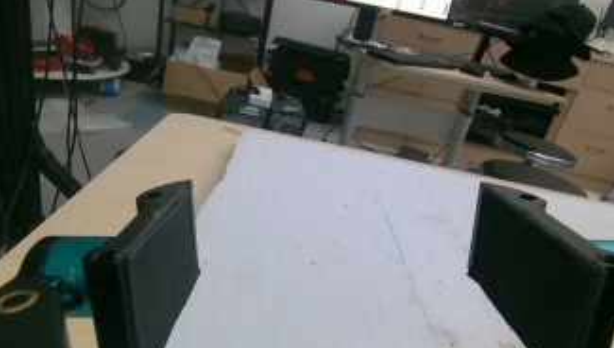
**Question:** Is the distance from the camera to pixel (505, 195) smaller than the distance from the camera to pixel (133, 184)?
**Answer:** yes

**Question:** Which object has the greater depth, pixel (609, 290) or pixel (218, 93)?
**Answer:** My answer is pixel (218, 93).

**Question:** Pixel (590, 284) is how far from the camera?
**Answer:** It's about 69 millimetres away.

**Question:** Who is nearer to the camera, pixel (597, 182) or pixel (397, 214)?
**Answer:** Pixel (397, 214) is closer to the camera.

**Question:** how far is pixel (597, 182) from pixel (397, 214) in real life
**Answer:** Best guess: 3186 millimetres.

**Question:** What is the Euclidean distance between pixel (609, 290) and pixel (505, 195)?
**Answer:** It's about 31 millimetres.

